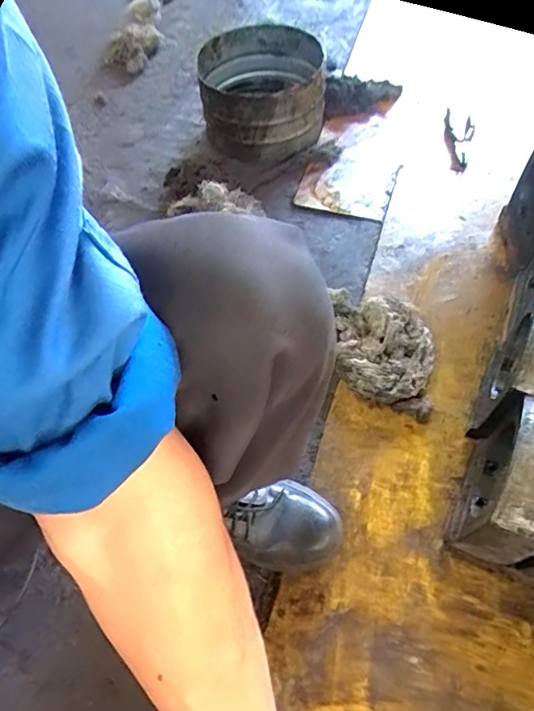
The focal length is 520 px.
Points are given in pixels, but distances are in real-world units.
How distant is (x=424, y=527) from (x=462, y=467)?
9.7 cm

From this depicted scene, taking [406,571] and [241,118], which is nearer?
[406,571]

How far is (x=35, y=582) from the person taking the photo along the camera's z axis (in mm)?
653

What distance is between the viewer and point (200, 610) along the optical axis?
0.278 meters

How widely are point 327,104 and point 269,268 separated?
2.339ft

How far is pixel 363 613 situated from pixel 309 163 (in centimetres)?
70.2

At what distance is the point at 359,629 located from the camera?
60.2 cm

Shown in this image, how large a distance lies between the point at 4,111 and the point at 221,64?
34.70 inches

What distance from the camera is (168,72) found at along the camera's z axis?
105.8 cm

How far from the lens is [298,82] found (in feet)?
2.793

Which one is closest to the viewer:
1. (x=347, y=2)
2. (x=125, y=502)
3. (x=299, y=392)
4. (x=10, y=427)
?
(x=10, y=427)

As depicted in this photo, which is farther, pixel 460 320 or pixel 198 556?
pixel 460 320

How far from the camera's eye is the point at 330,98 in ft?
2.824

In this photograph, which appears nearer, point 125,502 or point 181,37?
point 125,502

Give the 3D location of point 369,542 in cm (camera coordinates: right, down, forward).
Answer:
(13.0, 23.6, 65.1)

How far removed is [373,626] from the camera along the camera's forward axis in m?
0.604

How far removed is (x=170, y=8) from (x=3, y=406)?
1.258 m

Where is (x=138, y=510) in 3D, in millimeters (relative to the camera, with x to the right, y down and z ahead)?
(-65, 79, 261)

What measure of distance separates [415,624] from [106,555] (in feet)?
1.543

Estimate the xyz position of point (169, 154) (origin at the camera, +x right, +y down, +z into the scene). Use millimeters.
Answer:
(-176, -365, 936)

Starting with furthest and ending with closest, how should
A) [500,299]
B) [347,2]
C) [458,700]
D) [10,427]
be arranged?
[347,2]
[500,299]
[458,700]
[10,427]

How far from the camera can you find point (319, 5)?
3.378 feet

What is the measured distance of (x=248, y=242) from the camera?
279mm
